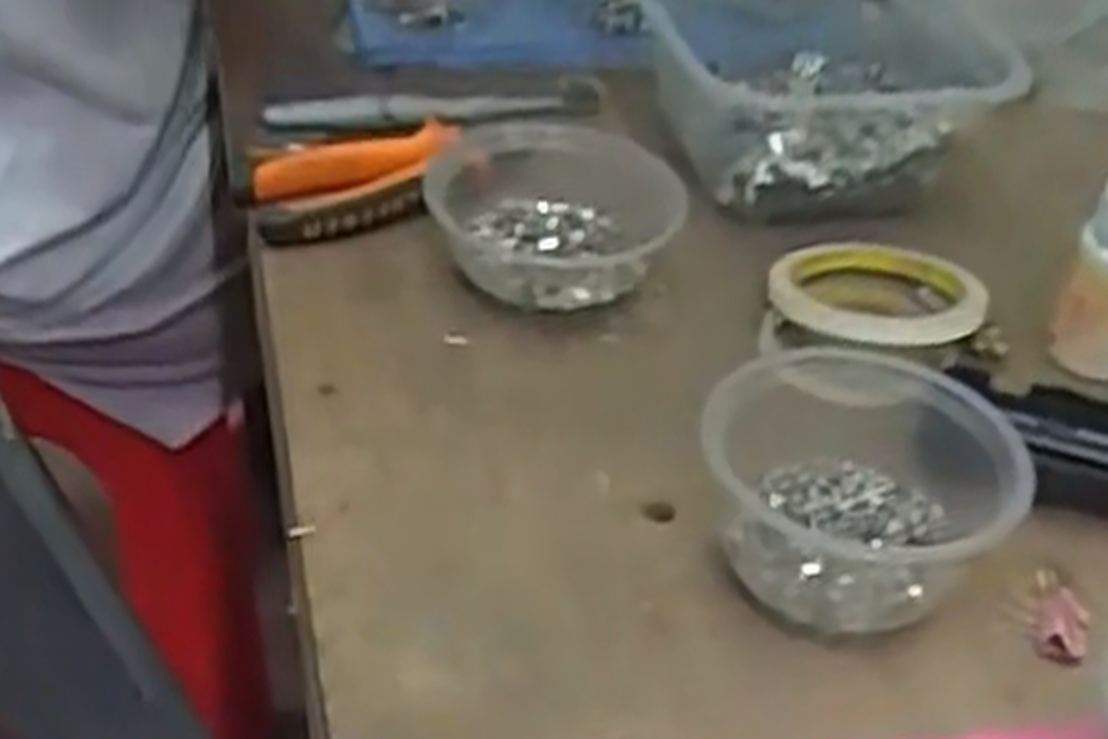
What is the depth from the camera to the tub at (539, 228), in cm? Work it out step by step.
Opposite edges: (427, 208), (688, 208)
Physical size parallel to the image plane ≈ 12.1 cm
Apparent size = 688 − 427 = 261 px
Focal length ≈ 1500 px
Distance from the camera = focal length × physical size / apparent size = 1500 × 12.1 / 261 = 69.5 cm
